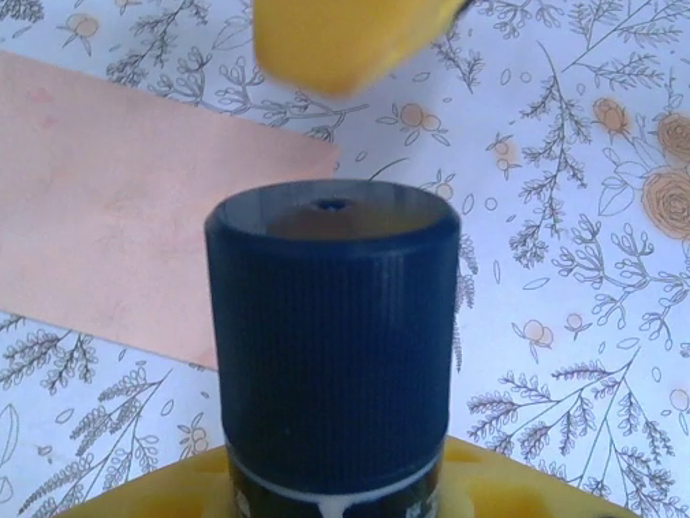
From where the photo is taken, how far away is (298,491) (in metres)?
0.048

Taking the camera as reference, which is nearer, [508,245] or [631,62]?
[508,245]

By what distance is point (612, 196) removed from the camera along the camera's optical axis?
10.37 inches

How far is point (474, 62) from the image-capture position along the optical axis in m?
0.279

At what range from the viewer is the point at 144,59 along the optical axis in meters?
0.248

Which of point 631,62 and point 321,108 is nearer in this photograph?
point 321,108

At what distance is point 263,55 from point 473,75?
0.223 meters

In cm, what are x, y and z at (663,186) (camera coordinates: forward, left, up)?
(27.0, -15.9, 3.6)

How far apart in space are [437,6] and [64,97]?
21.2cm

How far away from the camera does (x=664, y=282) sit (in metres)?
0.251

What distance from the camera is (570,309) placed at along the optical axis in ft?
0.783

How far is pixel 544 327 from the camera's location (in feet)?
0.766

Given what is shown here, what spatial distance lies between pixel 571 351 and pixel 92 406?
0.196 metres

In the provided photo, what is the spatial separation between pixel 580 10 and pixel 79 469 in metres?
0.335

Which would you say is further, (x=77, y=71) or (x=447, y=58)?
(x=447, y=58)

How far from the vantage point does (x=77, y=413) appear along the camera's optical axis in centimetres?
19.1

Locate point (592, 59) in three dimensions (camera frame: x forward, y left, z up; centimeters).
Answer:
(29.2, -13.4, 10.8)

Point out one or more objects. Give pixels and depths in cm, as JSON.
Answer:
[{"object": "plain salmon-pink rectangular paper sheet", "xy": [89, 200], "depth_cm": 21.8}, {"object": "ribbed navy-blue cap", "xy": [335, 336], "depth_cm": 4.3}]
